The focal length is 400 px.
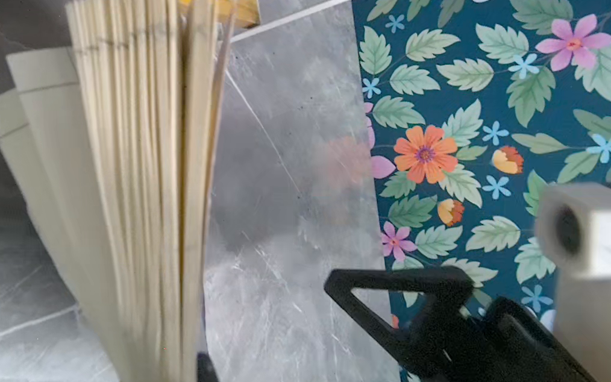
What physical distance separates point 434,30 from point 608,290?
22.51 inches

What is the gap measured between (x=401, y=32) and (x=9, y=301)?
2.315ft

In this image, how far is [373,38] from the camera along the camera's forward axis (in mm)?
744

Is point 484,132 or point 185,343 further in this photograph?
point 484,132

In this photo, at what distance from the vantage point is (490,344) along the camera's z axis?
26.3 centimetres

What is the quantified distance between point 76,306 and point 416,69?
2.167 feet

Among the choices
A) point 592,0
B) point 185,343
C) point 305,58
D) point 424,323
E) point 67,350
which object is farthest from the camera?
point 592,0

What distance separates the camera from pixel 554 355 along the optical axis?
9.18 inches

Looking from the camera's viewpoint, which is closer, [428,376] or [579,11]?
[428,376]

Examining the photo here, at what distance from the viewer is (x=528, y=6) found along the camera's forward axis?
671 mm

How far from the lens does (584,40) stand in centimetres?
65.8

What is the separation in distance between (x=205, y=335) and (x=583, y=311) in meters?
0.189

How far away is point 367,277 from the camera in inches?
10.47

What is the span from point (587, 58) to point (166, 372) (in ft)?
2.372

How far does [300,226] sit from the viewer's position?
1.413 ft

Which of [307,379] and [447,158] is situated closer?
[307,379]

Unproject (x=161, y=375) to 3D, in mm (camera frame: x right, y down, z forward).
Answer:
(-26, 32, 73)

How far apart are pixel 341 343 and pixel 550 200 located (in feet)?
1.062

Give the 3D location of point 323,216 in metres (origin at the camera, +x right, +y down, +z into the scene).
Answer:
(0.013, 0.026, 0.490)

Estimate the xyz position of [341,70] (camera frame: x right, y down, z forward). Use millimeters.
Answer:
(45, -161, 603)

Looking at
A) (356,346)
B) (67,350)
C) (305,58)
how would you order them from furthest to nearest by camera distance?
(356,346), (305,58), (67,350)

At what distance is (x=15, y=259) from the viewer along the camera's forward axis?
0.147 meters

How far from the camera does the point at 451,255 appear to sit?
0.748 metres
